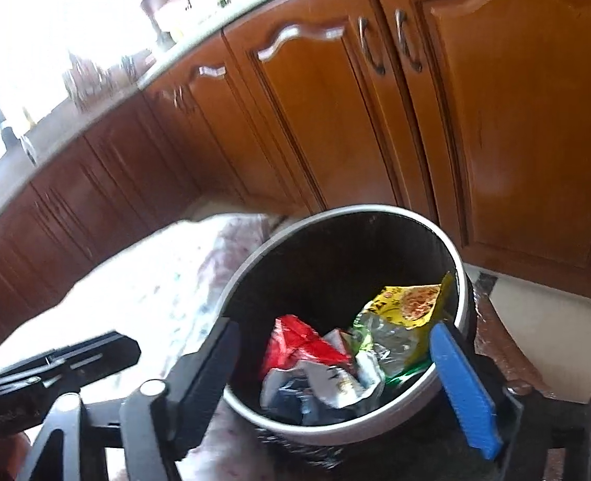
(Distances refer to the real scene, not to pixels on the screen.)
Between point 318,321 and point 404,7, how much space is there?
18.21 inches

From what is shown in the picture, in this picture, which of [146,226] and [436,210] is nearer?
[436,210]

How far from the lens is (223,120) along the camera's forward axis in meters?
1.006

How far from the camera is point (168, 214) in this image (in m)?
1.609

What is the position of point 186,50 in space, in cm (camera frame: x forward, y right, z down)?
(83.2, -35.2, -57.9)

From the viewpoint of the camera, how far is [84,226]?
1.332 meters

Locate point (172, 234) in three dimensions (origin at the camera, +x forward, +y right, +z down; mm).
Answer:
(614, -248, -12)

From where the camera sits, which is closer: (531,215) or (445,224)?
(531,215)

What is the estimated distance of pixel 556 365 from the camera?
45.2 centimetres

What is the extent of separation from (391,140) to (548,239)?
0.374 m

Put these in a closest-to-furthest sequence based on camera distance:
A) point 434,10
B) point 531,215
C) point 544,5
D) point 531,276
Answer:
point 544,5, point 434,10, point 531,215, point 531,276

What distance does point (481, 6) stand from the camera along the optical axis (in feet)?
0.970

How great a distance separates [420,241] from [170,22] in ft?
7.588

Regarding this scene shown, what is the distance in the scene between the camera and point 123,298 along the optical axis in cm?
41.0

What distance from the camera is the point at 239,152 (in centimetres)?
108.6

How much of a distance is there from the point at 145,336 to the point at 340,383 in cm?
23.9

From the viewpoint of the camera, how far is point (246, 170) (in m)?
1.155

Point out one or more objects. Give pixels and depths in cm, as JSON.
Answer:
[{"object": "red wrapper", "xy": [300, 344], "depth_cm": 23.1}]
